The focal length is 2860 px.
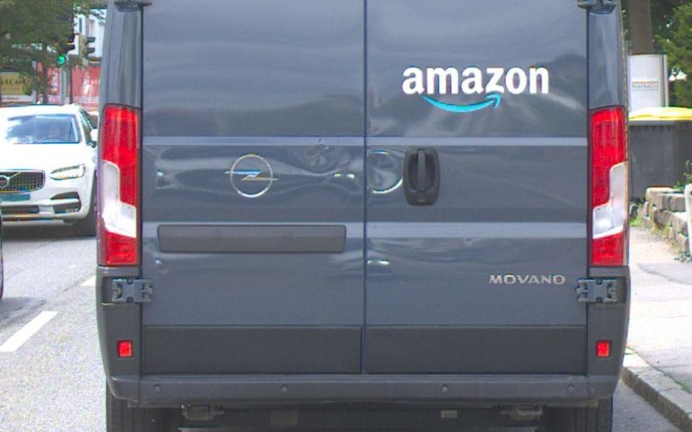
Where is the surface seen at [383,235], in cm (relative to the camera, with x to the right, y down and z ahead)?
(14, 7, 1046)

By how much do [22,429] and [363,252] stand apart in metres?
3.50

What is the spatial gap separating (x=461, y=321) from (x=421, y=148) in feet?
2.13

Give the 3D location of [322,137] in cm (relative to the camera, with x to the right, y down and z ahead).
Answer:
(-9, -29, 1048)

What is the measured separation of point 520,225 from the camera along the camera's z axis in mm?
10462

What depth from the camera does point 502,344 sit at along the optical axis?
1048cm

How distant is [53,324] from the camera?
1912 centimetres

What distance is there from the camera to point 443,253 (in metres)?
10.5

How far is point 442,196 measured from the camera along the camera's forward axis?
10395mm

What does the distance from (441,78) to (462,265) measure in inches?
26.8

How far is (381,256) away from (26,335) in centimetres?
832

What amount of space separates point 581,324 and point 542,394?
0.29 m

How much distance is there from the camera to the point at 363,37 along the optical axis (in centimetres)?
1040

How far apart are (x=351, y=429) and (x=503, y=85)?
1.69 metres

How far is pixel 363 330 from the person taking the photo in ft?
34.3

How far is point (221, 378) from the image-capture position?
10493 millimetres

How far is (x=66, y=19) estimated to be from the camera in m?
65.8

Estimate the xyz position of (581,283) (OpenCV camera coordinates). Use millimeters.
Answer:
(862, 247, 10465)
